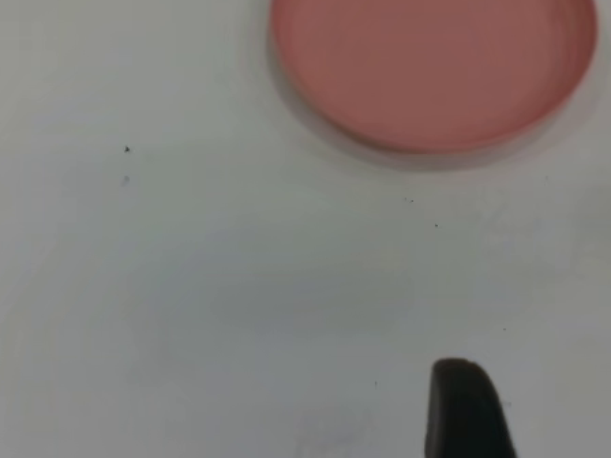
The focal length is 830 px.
1. Between the spot at (435,314) and the spot at (570,11), what's the distance in centimeters? Roughly is fine. Digits only.
22
2. Check whether the distance from the camera to the spot at (377,102) is below 30 centimeters. True or false?
false
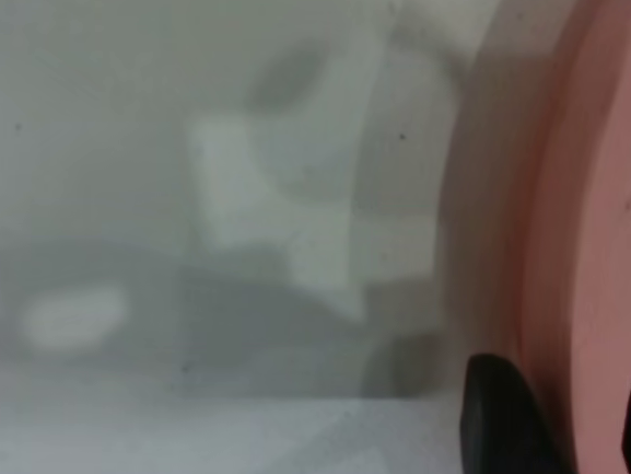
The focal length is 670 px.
3. Between the spot at (312,231) and the spot at (13,77), what's the distance in centimeters? Roughly is fine. Digits only.
5
4. Check whether the distance from the camera to the spot at (312,231) is below 6 centimeters. True or false?
false
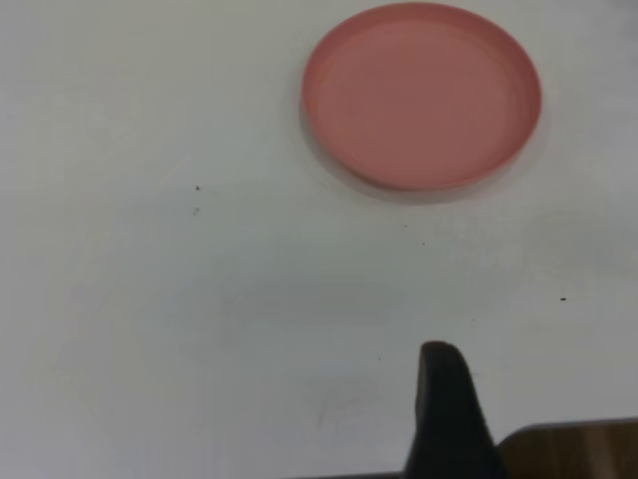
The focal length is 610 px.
5. Between the spot at (417,48) and the spot at (207,419), what's the distance in centimeters? Roughly is fine. Digits only.
37
6. Check whether the distance from the camera to the spot at (250,454) is below 20 centimeters. True or false?
false
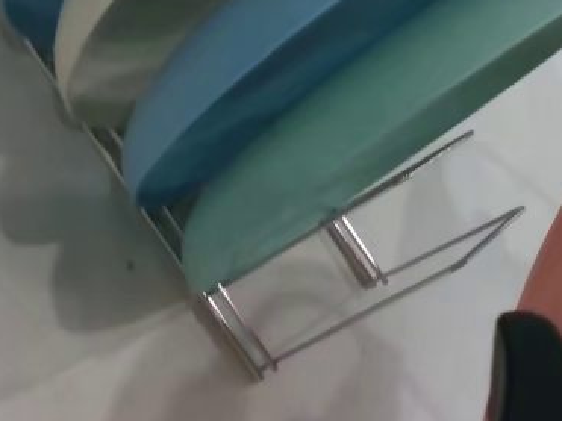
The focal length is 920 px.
7. Between the spot at (14,349) and the spot at (320,282), what's the distance in centimeters? Roughly is fine. Digits only.
14
8. Check whether the distance from the camera to the spot at (152,276) is below 20 centimeters. True or false?
false
